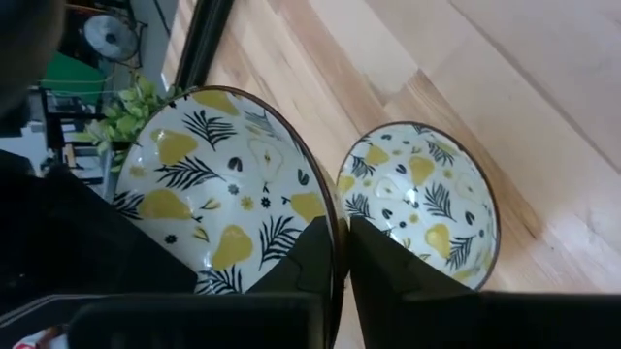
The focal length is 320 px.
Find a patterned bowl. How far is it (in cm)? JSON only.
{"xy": [412, 184], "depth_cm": 25.5}
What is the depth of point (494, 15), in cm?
20.8
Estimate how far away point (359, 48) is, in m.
0.297
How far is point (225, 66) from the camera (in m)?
0.506
